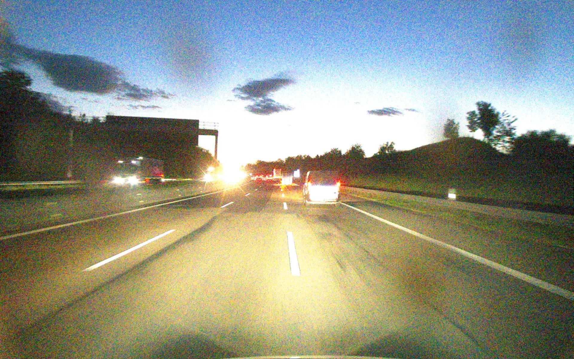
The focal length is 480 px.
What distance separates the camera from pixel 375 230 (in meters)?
14.9

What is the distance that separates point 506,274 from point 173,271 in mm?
5647

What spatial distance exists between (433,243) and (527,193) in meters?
13.0

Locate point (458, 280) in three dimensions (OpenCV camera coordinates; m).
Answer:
(2.64, 1.56, 7.64)

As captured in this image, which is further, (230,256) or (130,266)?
(230,256)

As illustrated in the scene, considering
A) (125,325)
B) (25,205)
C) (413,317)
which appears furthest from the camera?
(25,205)

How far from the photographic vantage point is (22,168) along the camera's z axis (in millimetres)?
59338

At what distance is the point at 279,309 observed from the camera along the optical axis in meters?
5.85

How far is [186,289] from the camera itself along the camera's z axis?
6.78m

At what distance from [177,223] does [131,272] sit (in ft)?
28.5

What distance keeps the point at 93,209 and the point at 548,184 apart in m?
20.2

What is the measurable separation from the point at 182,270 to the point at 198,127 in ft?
199

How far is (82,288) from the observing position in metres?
6.72

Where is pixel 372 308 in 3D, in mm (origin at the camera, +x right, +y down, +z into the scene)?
(989, 1545, 5954)

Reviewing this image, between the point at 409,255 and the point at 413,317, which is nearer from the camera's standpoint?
the point at 413,317

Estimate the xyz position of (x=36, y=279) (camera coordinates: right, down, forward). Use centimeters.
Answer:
(-387, 149, 733)

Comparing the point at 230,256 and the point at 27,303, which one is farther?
the point at 230,256

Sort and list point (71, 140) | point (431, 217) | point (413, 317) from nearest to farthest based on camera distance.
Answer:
point (413, 317)
point (431, 217)
point (71, 140)

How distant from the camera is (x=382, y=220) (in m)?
19.1

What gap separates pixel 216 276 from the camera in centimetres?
772

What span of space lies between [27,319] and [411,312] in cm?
436

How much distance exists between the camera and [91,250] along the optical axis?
33.7 ft

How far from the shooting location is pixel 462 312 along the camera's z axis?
578 cm
